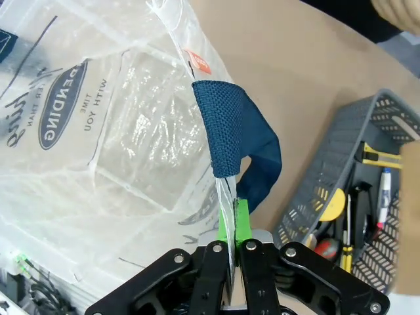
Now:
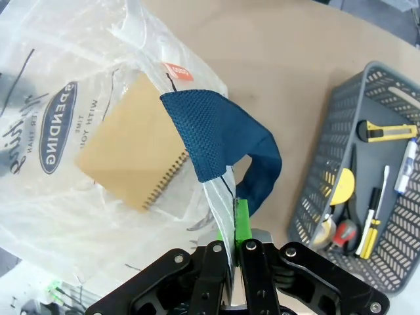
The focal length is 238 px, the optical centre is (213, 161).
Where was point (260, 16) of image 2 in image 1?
[280, 22]
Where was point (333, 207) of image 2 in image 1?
[320, 223]
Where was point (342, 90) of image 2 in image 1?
[348, 111]
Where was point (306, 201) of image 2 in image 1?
[293, 211]
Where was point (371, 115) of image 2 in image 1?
[369, 138]
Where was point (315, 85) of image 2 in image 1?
[321, 100]
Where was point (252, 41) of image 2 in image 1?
[268, 45]
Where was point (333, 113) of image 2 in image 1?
[336, 131]
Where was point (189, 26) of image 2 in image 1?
[207, 18]
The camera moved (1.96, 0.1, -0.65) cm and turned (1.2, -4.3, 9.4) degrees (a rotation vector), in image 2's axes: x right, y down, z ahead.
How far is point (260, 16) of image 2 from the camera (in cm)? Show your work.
Match in image 1: (280, 22)
Lens distortion: too large to triangulate
Estimated depth ≈ 36.5 cm
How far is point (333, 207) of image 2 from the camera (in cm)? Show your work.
Match in image 1: (320, 223)
Lens distortion: too large to triangulate
Estimated depth ≈ 37.9 cm
